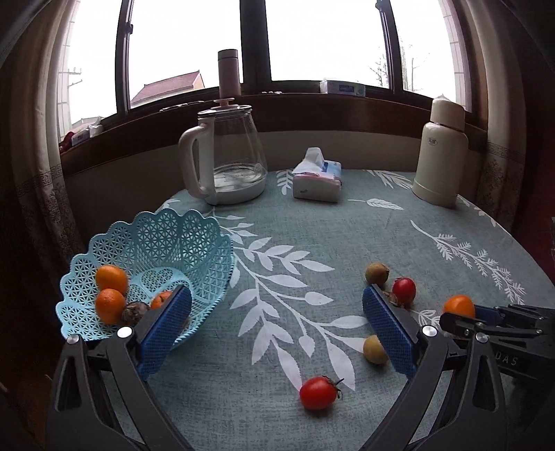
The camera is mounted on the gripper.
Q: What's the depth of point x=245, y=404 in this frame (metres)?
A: I'd say 0.121 metres.
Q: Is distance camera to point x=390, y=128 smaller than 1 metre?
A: Yes
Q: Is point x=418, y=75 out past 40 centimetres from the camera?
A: Yes
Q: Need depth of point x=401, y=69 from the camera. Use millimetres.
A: Maybe 553 millimetres.
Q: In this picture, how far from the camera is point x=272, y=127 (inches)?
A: About 22.8 inches.
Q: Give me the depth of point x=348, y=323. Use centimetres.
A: 18.6 centimetres.
